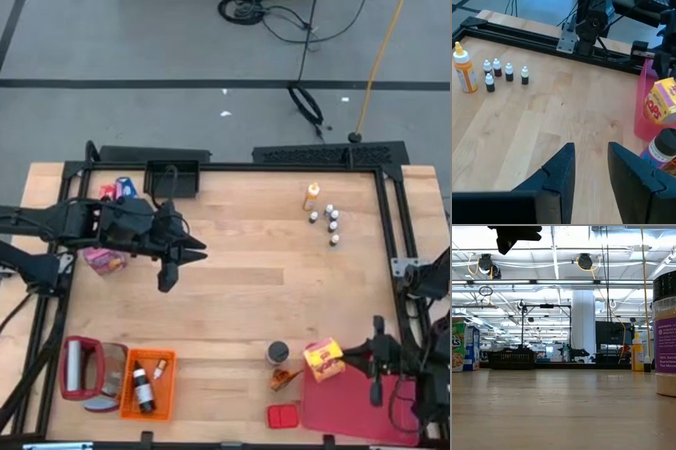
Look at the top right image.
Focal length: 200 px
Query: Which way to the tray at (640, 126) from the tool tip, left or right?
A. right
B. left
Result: A
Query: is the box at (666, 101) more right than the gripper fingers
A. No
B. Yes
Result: B
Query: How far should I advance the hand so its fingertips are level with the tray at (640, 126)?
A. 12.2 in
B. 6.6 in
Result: A
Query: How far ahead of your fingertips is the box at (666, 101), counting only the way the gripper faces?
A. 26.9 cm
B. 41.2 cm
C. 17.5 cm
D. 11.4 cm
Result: A
